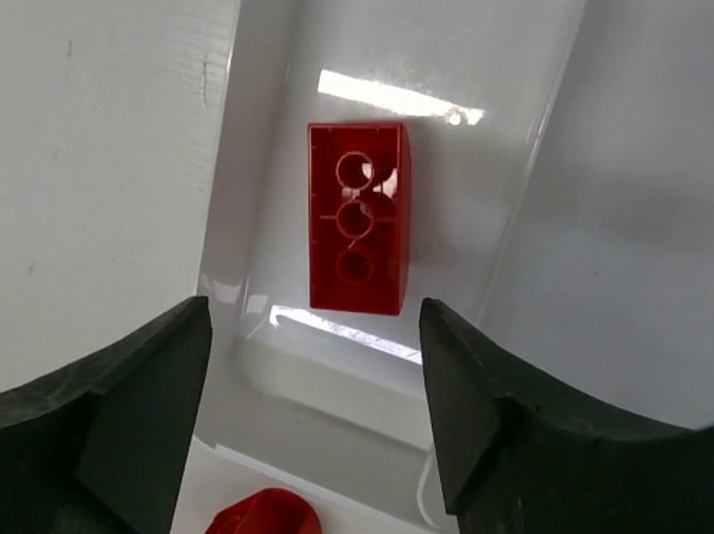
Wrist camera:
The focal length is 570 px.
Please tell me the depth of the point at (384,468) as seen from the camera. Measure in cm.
approx. 21.9 centimetres
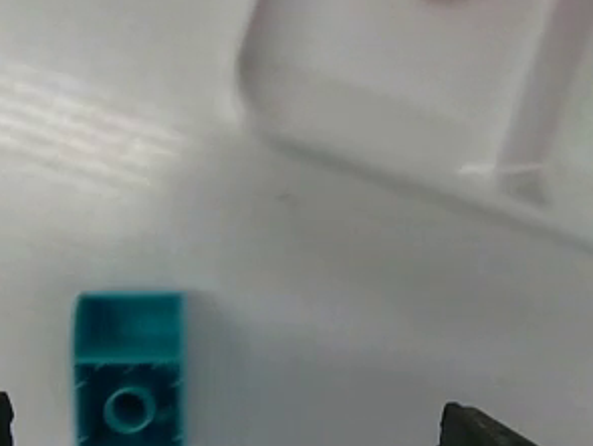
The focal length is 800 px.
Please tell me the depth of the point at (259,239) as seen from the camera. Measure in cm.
approx. 26.2 centimetres
